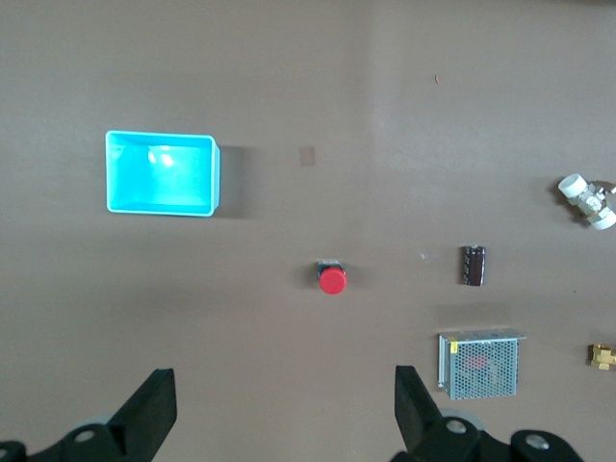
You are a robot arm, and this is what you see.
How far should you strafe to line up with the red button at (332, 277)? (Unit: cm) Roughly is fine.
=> Right: 4 centimetres
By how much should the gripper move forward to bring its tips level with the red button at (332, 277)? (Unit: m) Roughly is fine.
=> About 0.36 metres
